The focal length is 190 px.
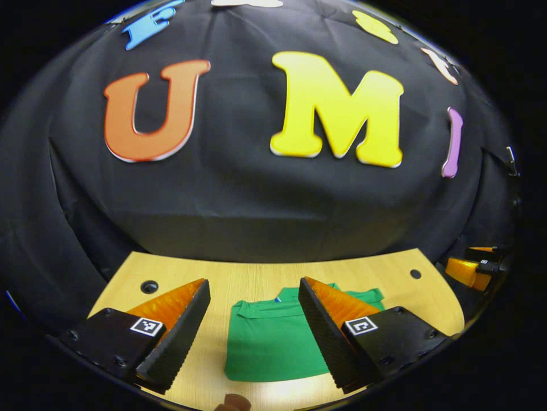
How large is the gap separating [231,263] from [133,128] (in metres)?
0.49

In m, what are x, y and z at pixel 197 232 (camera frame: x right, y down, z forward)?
(-0.192, 0.076, 0.428)

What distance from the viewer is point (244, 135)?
35.3cm

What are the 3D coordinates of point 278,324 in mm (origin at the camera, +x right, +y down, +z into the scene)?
(17, 287, 312)

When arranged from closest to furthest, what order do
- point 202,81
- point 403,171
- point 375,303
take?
point 202,81, point 375,303, point 403,171

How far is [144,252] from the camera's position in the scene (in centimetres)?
45.8

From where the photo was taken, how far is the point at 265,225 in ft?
1.42

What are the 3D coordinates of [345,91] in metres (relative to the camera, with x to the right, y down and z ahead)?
(0.172, -0.295, 0.317)

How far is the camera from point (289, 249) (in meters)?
0.48

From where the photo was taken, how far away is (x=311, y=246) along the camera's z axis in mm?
477

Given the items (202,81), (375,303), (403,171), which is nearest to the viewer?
(202,81)

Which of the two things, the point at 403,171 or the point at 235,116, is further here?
the point at 403,171

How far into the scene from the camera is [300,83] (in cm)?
31.0

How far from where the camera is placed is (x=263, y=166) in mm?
378

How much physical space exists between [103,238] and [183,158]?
44.9cm

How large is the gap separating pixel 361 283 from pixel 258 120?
0.53m

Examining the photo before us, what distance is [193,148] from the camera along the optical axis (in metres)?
0.35

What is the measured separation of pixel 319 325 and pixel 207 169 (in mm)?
375

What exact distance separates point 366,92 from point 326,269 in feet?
1.79

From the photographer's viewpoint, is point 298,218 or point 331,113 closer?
point 331,113

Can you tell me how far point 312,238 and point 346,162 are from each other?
9.06 inches

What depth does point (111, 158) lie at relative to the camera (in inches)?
12.67

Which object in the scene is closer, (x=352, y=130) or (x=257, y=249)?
(x=352, y=130)
